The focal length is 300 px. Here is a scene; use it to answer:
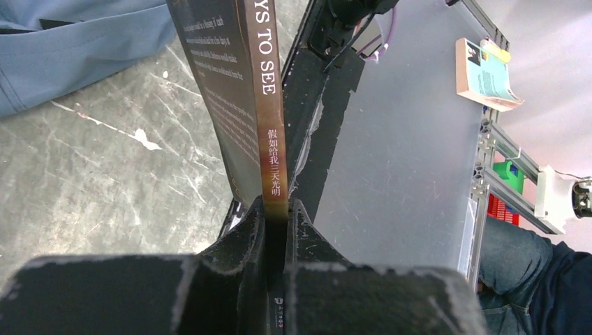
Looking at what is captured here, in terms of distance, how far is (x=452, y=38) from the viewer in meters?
0.687

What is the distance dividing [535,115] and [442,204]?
2.510 feet

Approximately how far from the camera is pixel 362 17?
0.469 metres

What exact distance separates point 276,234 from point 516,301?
1.169m

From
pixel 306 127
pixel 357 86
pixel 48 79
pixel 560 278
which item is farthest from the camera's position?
pixel 560 278

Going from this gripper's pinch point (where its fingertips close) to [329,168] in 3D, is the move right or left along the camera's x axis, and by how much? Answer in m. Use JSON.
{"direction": "right", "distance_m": 0.059}

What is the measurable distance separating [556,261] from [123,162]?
3.983 feet

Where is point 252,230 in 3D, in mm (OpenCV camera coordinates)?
(-14, 20, 98)

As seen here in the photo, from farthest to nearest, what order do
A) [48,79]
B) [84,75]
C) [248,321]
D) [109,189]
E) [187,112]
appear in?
[187,112]
[109,189]
[84,75]
[48,79]
[248,321]

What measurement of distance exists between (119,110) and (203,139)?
9.5cm

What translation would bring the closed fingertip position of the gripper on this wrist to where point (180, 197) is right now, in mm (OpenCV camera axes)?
(-129, 16, 206)

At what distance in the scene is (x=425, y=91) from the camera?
61.5cm

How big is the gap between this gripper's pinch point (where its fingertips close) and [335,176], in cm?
33.1

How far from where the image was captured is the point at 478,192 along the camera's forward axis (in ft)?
2.206

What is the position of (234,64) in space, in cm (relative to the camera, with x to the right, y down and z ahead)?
(-2.1, -3.7, 10.7)

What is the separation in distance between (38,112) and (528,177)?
1.000m

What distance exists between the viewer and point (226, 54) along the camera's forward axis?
0.367ft

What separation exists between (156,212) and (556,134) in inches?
52.37

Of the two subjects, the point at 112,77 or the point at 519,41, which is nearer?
the point at 112,77

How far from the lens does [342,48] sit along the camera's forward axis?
49.4 centimetres

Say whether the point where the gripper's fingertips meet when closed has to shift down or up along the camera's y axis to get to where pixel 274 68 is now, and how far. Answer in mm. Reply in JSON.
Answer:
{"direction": "up", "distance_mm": 48}

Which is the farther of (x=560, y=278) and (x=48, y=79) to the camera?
(x=560, y=278)

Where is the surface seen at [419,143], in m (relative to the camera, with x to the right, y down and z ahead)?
(0.245, -0.051, 0.591)

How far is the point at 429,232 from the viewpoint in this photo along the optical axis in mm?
585

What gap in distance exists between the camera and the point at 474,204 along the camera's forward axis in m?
0.667

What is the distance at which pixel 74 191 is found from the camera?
0.992ft

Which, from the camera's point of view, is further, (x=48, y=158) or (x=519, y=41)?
(x=519, y=41)
